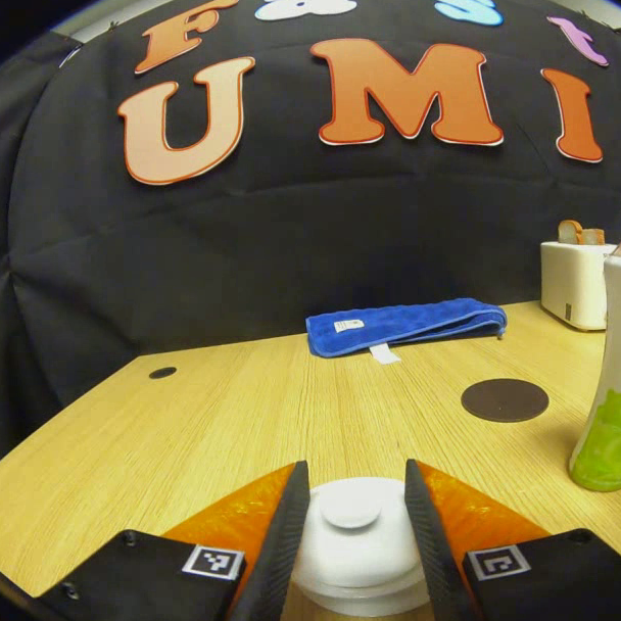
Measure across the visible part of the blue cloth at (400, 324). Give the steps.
True size ≈ 35.1 cm
Endpoints: (309, 337), (503, 311)
Size in the image = √((503 - 309)² + (337 - 311)²) = 196 px
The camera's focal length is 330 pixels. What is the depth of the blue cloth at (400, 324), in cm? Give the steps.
Distance = focal length · true size / size in the image = 330 · 35.1 / 196 = 59.1 cm
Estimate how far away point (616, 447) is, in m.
0.147
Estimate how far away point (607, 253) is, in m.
0.398
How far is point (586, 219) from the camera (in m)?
0.540
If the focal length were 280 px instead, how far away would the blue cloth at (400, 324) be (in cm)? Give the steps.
Distance = focal length · true size / size in the image = 280 · 35.1 / 196 = 50.1 cm
